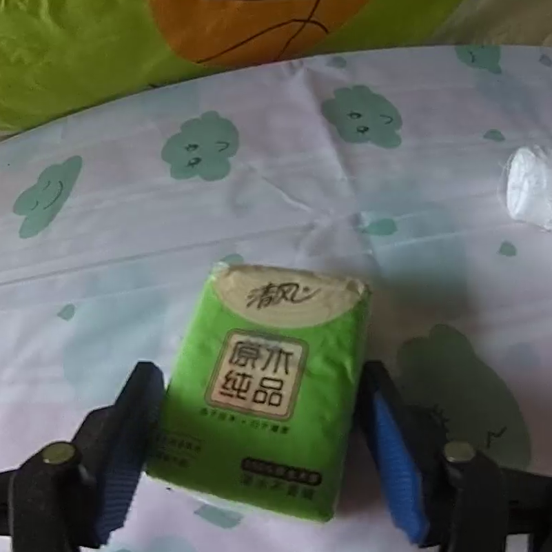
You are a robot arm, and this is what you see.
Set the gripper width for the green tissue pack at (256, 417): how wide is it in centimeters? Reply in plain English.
A gripper closing on the green tissue pack at (256, 417) needs an opening of about 4.8 centimeters.

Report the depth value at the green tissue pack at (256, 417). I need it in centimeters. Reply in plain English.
Relative to the camera, the green tissue pack at (256, 417) sits at a depth of 9.8 centimeters.

